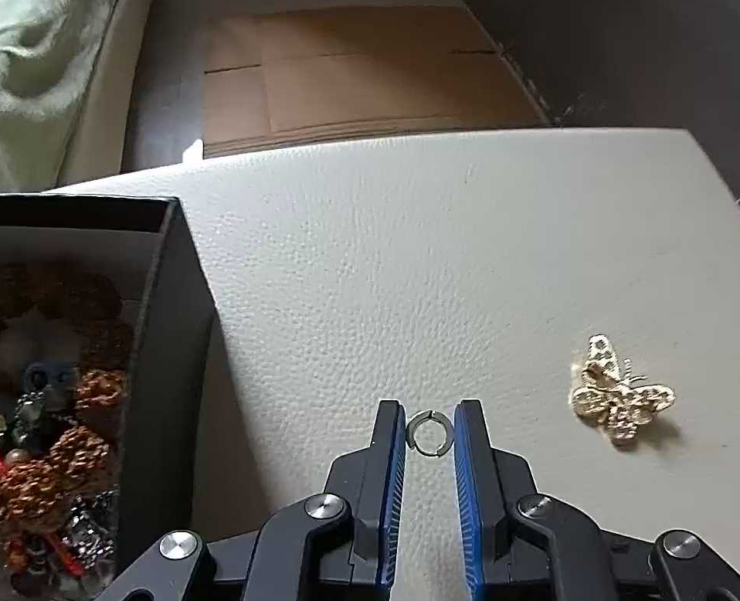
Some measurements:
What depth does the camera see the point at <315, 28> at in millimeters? The camera is separated from the point at <315, 28> by 989 millimetres.
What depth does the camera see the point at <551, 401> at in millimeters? The camera is separated from the point at <551, 401> by 159 millimetres.
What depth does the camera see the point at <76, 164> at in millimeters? The camera is separated from the point at <76, 164> by 424 millimetres.
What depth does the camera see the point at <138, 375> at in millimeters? The camera is separated from the point at <138, 375> by 93 millimetres.
